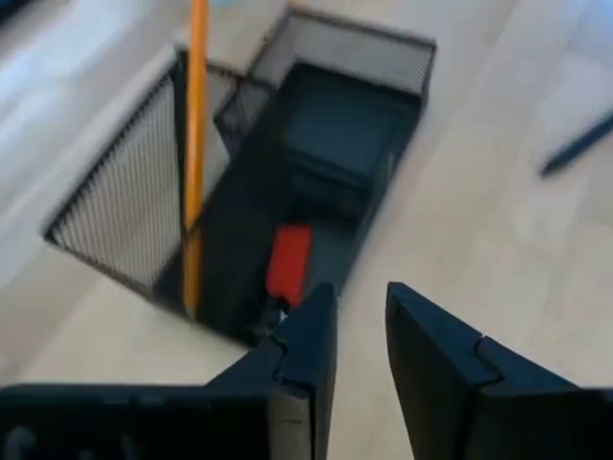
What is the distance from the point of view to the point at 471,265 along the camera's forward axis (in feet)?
0.781

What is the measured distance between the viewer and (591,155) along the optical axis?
0.264 meters

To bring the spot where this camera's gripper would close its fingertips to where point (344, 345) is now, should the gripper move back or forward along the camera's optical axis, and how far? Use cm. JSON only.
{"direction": "forward", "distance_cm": 11.3}

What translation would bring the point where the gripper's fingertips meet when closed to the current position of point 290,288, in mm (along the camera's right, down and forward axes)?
(-21, 13, 126)

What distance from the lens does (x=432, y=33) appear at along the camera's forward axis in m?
0.321

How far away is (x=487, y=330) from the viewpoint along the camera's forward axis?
0.726 feet

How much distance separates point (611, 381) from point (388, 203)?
0.493 feet

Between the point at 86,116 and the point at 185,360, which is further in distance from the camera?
the point at 86,116

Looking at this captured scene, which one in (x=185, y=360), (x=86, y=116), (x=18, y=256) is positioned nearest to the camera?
(x=185, y=360)

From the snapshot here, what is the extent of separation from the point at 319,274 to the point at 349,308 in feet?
0.086

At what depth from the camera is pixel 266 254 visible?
9.66 inches

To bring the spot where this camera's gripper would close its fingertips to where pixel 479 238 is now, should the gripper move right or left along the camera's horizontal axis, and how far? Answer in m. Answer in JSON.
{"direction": "right", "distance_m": 0.092}

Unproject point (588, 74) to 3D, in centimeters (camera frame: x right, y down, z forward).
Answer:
(20.3, -11.2, 29.3)

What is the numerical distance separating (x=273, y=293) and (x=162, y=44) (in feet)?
0.771

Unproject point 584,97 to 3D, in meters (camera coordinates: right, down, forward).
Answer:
(0.194, -0.092, 0.284)

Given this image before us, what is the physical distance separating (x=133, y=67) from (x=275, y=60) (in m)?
0.121

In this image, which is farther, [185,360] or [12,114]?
[12,114]

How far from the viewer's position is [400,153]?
0.274m

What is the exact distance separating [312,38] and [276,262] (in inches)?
7.07

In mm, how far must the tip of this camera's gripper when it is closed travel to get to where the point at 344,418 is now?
123

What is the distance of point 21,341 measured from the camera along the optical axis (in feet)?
0.776

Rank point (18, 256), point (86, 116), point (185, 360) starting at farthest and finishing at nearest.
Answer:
point (86, 116)
point (18, 256)
point (185, 360)

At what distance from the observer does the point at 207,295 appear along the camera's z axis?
220 mm

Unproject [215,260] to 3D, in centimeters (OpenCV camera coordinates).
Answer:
(-4.8, 1.6, 21.9)

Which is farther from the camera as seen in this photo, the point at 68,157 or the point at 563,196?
the point at 68,157

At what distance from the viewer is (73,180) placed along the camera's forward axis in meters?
0.285

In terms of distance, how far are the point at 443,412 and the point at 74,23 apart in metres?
0.419
